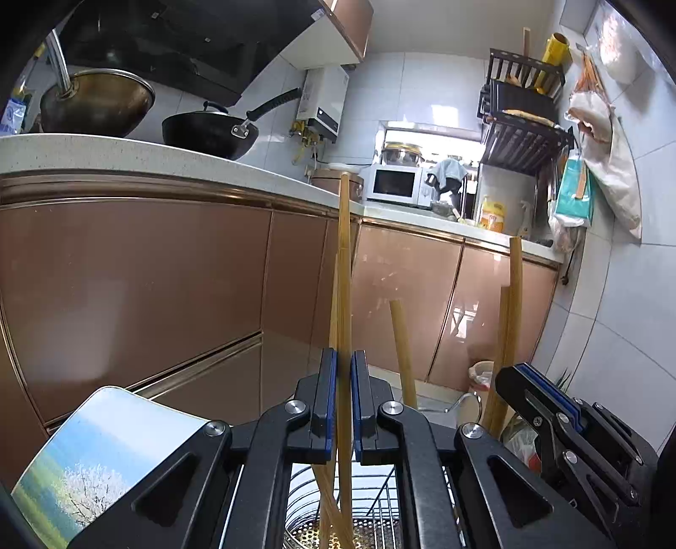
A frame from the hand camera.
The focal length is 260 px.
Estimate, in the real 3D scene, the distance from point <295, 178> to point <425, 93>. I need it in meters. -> Roughly 1.064 m.
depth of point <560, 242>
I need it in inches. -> Roughly 27.1 in.
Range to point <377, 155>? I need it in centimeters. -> Roughly 154.9 cm.
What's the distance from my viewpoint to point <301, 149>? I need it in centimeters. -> Roughly 142.9 cm.
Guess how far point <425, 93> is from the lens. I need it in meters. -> Roughly 1.329 m.
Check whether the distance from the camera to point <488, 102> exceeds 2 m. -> No.
